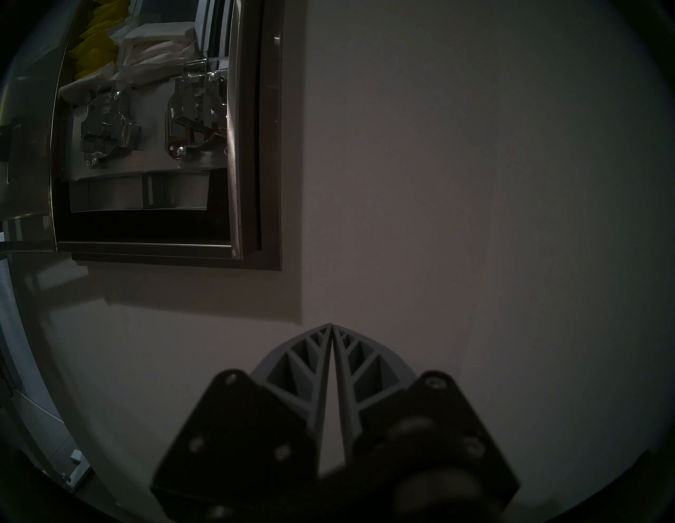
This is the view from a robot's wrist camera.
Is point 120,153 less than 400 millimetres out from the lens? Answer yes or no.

Yes.

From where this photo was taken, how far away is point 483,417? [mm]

348 millimetres.

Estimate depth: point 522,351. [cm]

32.0 centimetres.

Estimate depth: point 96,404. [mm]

408 millimetres.

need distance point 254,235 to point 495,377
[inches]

14.8 inches.

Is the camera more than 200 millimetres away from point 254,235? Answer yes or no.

Yes.

